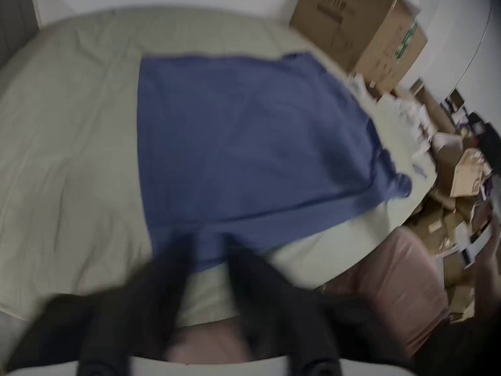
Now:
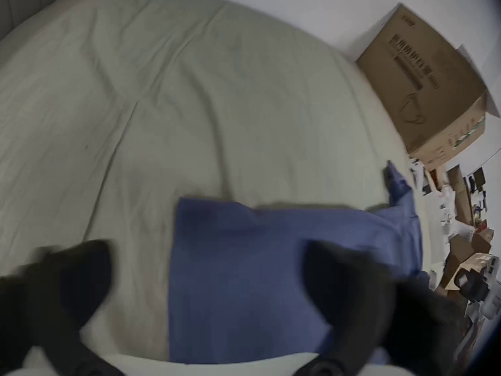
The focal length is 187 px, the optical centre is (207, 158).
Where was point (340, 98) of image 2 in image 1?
[258, 43]
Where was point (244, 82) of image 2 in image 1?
[176, 44]
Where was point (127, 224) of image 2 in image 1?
[113, 102]
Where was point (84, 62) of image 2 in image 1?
[79, 55]
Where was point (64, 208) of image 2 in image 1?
[80, 106]
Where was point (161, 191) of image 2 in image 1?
[130, 88]
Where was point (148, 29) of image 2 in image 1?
[114, 32]
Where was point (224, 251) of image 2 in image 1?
[164, 103]
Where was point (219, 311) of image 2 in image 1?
[164, 129]
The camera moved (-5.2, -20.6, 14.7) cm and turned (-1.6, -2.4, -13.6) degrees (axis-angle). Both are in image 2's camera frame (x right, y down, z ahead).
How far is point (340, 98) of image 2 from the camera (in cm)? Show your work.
In image 1: (258, 43)
Lens distortion: too large to triangulate
Estimated depth: about 39.5 cm
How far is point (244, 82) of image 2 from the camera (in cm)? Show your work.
In image 1: (176, 44)
Lens distortion: too large to triangulate
Estimated depth: about 30.1 cm
